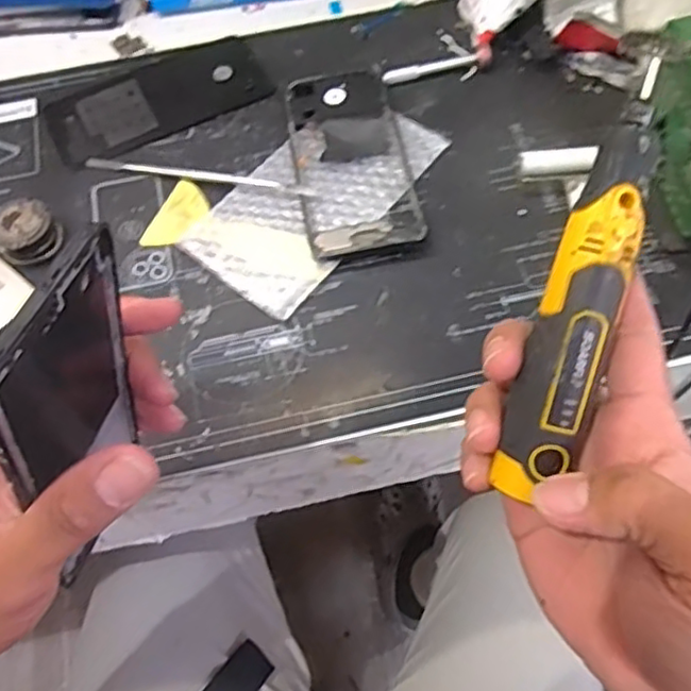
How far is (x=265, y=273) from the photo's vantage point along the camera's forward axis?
42.3cm

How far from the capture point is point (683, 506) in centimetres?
20.4

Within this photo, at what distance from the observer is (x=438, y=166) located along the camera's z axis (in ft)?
1.525

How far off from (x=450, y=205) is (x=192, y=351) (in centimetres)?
19.4

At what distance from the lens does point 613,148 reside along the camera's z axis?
22.8 centimetres

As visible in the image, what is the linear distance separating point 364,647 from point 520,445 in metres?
0.933

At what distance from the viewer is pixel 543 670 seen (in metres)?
0.491

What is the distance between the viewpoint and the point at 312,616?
1099mm

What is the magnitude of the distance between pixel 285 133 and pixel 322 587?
32.83 inches

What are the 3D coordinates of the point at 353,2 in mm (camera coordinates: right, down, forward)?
(6, -278, 549)

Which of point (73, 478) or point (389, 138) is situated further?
point (389, 138)

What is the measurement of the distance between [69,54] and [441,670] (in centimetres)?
56.8

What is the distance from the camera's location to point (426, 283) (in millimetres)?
425

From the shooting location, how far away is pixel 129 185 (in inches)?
18.41

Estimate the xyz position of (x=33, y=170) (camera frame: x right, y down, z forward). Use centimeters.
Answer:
(-22.0, -12.3, 47.8)

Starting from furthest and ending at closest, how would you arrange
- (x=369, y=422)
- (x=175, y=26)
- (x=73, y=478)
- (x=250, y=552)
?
(x=250, y=552) → (x=175, y=26) → (x=369, y=422) → (x=73, y=478)

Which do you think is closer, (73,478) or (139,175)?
(73,478)

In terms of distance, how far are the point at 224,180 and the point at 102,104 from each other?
4.90 inches

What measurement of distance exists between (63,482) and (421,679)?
1.386 feet

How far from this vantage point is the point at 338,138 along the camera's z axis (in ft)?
1.532

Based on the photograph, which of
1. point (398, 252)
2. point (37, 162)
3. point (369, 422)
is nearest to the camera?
point (369, 422)

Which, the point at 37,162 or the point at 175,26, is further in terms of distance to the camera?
the point at 175,26

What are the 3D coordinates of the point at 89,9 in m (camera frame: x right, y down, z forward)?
(-0.202, -0.266, 0.536)
